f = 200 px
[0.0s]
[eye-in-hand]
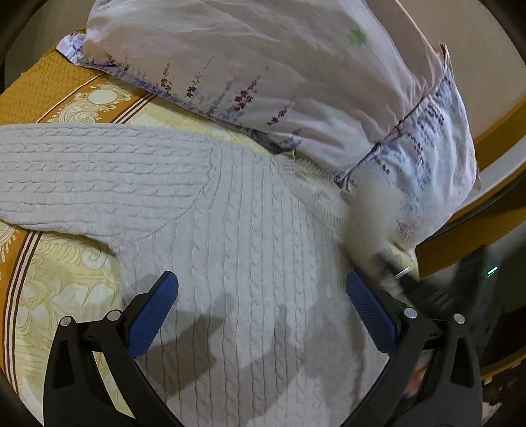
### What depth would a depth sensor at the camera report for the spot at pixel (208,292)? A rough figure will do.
142 mm.

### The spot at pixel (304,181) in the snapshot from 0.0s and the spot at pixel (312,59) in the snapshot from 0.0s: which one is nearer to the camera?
The spot at pixel (312,59) in the snapshot from 0.0s.

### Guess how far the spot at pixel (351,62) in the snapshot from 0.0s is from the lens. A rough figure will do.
164 mm.

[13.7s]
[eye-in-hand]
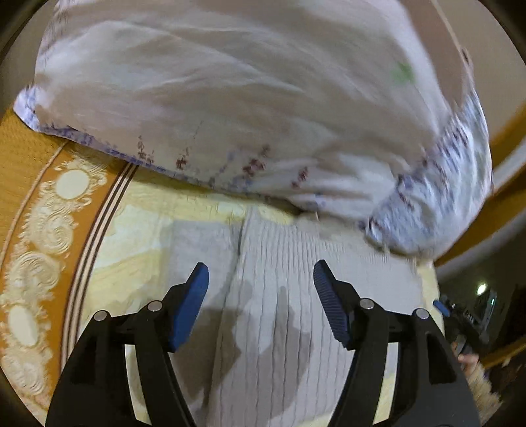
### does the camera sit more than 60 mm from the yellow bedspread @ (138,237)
Yes.

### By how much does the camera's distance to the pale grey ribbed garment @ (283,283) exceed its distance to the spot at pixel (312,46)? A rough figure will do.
102 mm.

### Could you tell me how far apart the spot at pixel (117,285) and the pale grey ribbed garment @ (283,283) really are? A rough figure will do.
148 mm.

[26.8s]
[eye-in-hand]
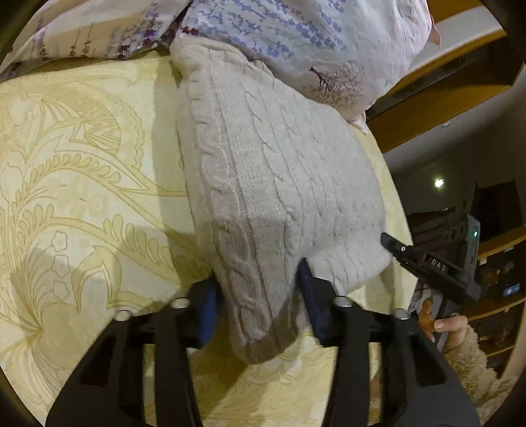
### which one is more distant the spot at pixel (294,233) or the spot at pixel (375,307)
The spot at pixel (375,307).

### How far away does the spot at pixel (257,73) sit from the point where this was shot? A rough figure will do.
144 mm.

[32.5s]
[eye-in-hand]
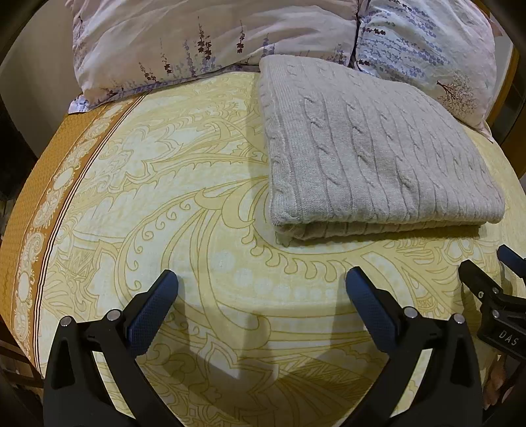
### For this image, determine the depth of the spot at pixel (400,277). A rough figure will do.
101 mm.

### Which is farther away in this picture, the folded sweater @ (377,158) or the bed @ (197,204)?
The bed.

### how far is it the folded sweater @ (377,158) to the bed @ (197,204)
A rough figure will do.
119 mm.

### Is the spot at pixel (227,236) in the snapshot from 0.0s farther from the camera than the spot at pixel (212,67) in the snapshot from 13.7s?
Yes.

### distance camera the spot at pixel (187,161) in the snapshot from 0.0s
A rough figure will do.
185 mm.

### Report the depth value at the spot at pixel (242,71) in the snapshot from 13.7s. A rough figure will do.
98 mm.

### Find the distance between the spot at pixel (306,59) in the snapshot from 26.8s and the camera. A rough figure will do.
182 mm.

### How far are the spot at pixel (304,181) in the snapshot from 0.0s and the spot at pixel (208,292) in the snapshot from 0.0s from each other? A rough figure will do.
216 mm.

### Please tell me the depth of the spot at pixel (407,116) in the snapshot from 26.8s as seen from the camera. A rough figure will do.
1050 mm.

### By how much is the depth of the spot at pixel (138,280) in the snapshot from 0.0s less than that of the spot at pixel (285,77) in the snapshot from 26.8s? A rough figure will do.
97 mm.

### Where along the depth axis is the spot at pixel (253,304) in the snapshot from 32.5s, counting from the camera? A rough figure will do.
100 mm.

